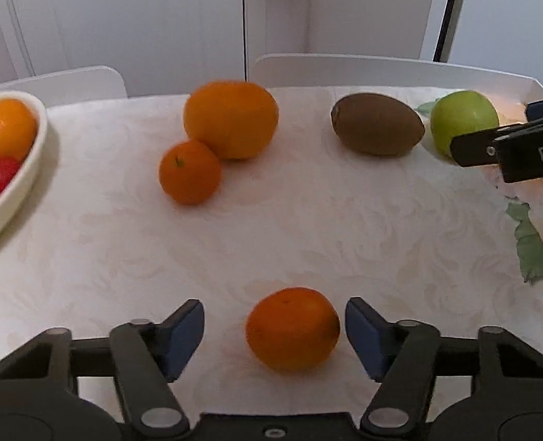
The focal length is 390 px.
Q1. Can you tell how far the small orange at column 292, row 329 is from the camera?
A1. Around 147 mm.

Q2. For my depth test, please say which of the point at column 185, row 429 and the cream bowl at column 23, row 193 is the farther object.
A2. The cream bowl at column 23, row 193.

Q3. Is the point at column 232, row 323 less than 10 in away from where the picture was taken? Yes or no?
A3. Yes.

